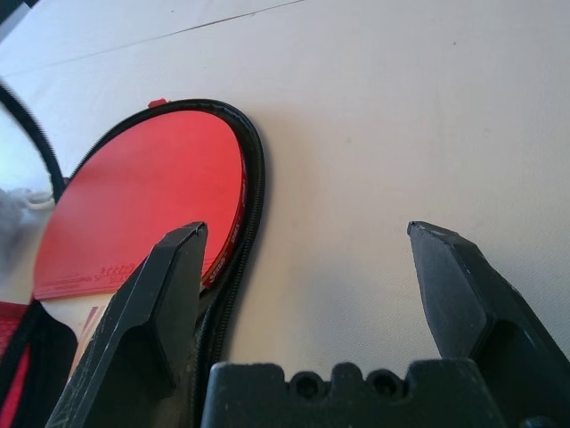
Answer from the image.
Q: What is the depth value of the point at x=132, y=336?
a) 3 in
b) 5 in
A: a
Q: The point at x=166, y=356 is how far from the camera?
a) 2 in
b) 6 in
c) 3 in
d) 11 in
A: c
Q: If you stretched a string from the point at x=166, y=356 straight to the point at x=538, y=362, how long would it be?
a) 2 in
b) 11 in
c) 3 in
d) 6 in
A: c
Q: Camera-wise, the point at x=538, y=362 or the point at x=197, y=241, which is closer?
a) the point at x=197, y=241
b) the point at x=538, y=362
A: b
Q: What depth does the camera see the point at x=475, y=294 at?
a) 3 in
b) 5 in
A: a
Q: How far into the scene is the point at x=472, y=311, counting from the camera?
a) 3 in
b) 5 in
A: a
